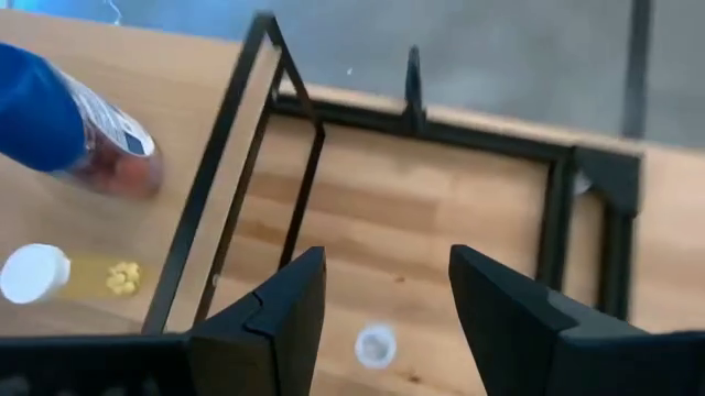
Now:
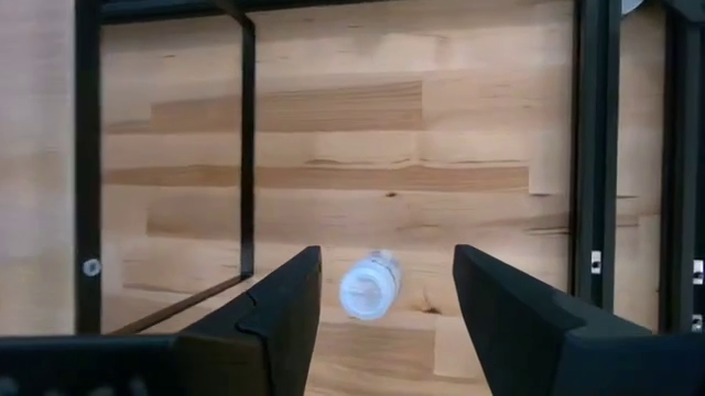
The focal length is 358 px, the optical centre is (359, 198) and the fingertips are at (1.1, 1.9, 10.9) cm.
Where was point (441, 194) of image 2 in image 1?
[437, 288]
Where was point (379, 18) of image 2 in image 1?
[415, 152]
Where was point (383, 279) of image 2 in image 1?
[388, 340]
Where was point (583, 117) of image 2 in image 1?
[544, 256]
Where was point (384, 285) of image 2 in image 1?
[388, 345]
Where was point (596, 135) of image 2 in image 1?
[552, 271]
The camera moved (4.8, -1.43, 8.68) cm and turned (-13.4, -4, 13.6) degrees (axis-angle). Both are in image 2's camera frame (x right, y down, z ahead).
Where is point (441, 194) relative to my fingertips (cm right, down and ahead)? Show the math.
Same point in image 1: (437, 288)
Lens distortion: small
With the camera's turn undone = (437, 288) rotated by (13.4, 4, -13.6) degrees = (470, 181)
Parallax in x = 470 - 441 = 29 px
Pixels from centre = 470 - 359 = 111 px
Depth = (focal length × move right - pixels from centre × move ahead) / parallax = (358 × 4.8 - 111 × 8.68) / 29 = (1718.4 - 963.48) / 29 = 754.92 / 29 = 26.0 cm
Right of the camera = (x - centre x) × depth / focal length = (441 - 359) × 26.0 / 358 = 6.0 cm
Down from the camera = (y - centre y) × depth / focal length = (194 - 198) × 26.0 / 358 = -0.3 cm
From the fingertips = (right, down, depth) - fingertips = (6.0, -0.3, 26.0) - (1.1, 1.9, 10.9) = (4.9, -2.2, 15.1) cm
Between the fingers? no
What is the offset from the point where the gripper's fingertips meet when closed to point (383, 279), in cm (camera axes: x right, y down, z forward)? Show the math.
Same point in image 1: (388, 340)
Lens distortion: small
With the camera's turn undone = (388, 340) rotated by (13.4, 4, -13.6) degrees = (432, 239)
Parallax in x = 432 - 383 = 49 px
Pixels from centre = 432 - 359 = 73 px
Depth = (focal length × move right - pixels from centre × move ahead) / parallax = (358 × 4.8 - 73 × 8.68) / 49 = (1718.4 - 633.64) / 49 = 1084.76 / 49 = 22.1 cm
Right of the camera = (x - centre x) × depth / focal length = (383 - 359) × 22.1 / 358 = 1.5 cm
Down from the camera = (y - centre y) × depth / focal length = (279 - 198) × 22.1 / 358 = 5.0 cm
From the fingertips = (right, down, depth) - fingertips = (1.5, 5.0, 22.1) - (1.1, 1.9, 10.9) = (0.4, 3.1, 11.2) cm
Between the fingers? no
